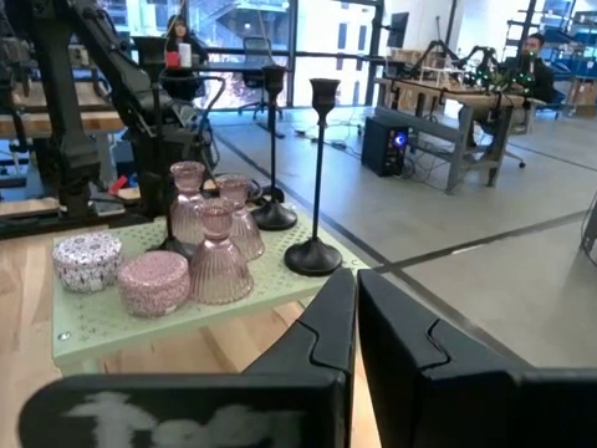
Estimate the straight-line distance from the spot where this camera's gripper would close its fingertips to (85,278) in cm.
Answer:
36.2

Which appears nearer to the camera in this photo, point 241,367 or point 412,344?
point 412,344

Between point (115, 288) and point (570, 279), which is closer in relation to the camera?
point (115, 288)

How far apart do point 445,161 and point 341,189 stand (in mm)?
1088

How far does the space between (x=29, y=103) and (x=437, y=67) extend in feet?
10.69

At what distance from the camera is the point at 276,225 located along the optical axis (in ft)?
1.80

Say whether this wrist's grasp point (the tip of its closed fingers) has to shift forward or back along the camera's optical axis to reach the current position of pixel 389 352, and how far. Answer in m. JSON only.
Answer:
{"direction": "back", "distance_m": 0.035}

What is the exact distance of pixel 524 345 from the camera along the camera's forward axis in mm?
1755

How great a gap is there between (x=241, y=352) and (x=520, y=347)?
5.468 ft

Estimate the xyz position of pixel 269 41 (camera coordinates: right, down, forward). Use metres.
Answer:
(-0.362, -2.304, 5.113)

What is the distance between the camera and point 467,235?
2721 millimetres

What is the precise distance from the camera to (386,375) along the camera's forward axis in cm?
7.6

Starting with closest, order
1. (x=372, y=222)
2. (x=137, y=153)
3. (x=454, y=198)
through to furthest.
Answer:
(x=137, y=153)
(x=372, y=222)
(x=454, y=198)

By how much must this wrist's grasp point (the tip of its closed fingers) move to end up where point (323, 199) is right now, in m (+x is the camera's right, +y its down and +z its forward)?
(0.190, -0.211, 3.103)

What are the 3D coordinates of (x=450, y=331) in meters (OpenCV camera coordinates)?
(0.026, 0.018, 0.068)

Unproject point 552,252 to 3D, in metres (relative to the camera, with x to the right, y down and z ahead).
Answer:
(1.692, 0.186, 2.566)

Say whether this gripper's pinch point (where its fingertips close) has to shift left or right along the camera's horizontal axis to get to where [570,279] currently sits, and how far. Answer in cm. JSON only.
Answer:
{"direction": "right", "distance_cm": 159.3}

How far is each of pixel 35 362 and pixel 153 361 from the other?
0.14 metres

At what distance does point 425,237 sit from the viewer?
2.68 meters

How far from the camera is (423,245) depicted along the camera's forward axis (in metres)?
2.57

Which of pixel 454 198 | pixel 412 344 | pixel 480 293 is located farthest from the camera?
pixel 454 198

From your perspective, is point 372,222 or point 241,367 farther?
point 372,222

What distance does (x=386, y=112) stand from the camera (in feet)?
12.13

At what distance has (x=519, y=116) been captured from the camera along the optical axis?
11.176ft

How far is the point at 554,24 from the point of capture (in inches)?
180.60

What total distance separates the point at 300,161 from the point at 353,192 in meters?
0.89

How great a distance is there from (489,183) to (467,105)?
0.86 metres
